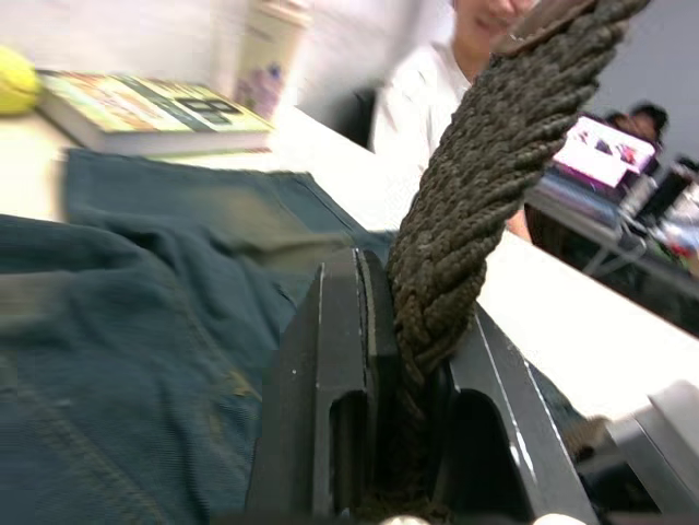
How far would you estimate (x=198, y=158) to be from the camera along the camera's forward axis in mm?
503

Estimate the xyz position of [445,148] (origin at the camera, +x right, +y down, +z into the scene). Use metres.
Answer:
(0.017, -0.020, 0.077)

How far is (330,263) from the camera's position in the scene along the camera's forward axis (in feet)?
0.26

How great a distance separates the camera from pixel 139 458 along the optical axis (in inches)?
7.73

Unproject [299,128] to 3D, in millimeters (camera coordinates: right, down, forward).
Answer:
(-93, -253, 823)

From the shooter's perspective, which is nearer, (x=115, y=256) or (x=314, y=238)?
(x=115, y=256)

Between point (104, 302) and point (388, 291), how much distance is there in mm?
231

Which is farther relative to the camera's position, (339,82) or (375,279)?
(339,82)

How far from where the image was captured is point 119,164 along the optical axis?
410mm

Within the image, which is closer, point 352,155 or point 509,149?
point 509,149

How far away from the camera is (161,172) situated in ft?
1.43

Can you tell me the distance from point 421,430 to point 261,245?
32.0 cm

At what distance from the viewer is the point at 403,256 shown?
0.07 metres

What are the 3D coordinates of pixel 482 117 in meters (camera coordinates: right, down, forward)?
(0.022, -0.024, 0.071)

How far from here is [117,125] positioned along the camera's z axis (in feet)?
1.42

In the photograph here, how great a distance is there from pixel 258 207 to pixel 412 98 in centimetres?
56.3

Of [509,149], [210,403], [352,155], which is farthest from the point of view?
[352,155]

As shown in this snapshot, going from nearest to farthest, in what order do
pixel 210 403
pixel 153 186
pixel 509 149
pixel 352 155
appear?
pixel 509 149
pixel 210 403
pixel 153 186
pixel 352 155

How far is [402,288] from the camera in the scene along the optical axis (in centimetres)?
6.8

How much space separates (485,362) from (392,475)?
0.02 m

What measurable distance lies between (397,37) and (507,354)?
0.98 metres

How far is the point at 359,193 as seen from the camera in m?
0.62

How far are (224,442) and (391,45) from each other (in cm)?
90.0
